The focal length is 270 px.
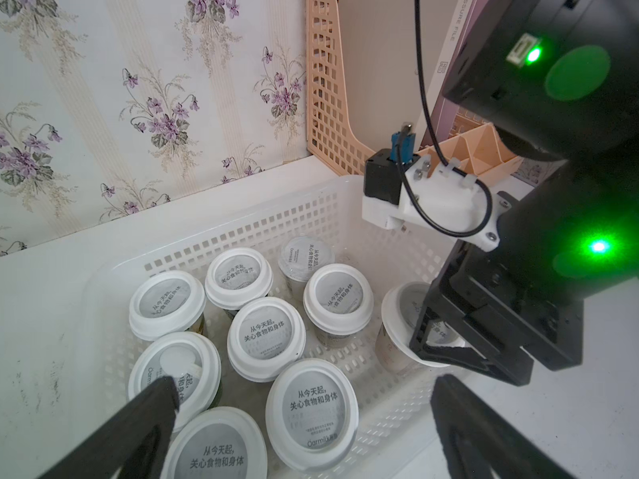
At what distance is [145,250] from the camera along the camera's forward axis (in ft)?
0.909

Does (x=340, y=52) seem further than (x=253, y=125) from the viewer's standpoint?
No

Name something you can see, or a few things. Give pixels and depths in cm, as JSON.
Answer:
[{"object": "basket", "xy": [243, 232], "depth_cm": 32.4}]

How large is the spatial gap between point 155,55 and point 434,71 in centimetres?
41.5

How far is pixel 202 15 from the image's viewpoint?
16.01 inches

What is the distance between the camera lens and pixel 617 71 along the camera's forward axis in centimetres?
9.3

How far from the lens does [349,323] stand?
0.259 metres

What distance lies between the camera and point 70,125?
38.6 centimetres

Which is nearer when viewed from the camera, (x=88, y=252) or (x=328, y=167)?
(x=88, y=252)

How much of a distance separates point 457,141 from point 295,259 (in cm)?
36.0

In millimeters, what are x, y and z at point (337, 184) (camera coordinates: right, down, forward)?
(23, -71, 372)

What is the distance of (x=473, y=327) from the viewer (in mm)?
160

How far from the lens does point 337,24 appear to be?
0.425m

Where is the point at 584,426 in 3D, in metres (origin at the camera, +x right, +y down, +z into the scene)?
(0.260, 0.173, 0.281)

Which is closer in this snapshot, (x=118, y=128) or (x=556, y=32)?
(x=556, y=32)

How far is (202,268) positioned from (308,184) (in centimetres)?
29.4

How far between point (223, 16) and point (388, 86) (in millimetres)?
286

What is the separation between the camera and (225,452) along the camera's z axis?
0.187m
